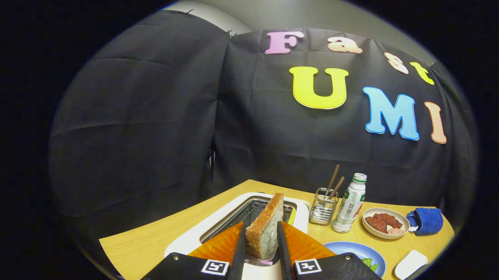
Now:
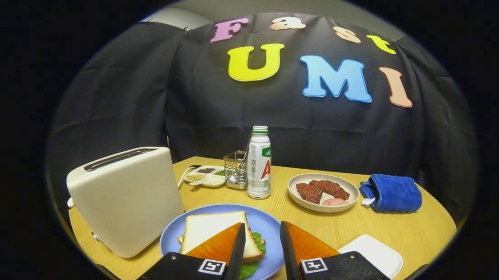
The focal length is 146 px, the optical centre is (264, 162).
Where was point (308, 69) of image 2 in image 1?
[370, 102]
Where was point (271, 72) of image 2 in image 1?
[339, 102]
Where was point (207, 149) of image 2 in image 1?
[265, 175]
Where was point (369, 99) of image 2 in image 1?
[417, 137]
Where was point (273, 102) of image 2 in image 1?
[341, 135]
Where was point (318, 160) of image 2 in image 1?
[371, 192]
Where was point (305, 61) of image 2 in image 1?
[368, 93]
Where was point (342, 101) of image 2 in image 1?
[396, 138]
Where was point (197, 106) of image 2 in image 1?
[258, 128]
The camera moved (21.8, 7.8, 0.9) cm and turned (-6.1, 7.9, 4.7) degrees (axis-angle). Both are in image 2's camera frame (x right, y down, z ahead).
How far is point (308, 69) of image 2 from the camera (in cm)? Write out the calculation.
In image 1: (370, 102)
Lens distortion: too large to triangulate
Estimated depth ≈ 53.9 cm
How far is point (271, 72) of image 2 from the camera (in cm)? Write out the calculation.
In image 1: (339, 102)
Lens distortion: too large to triangulate
Estimated depth ≈ 57.9 cm
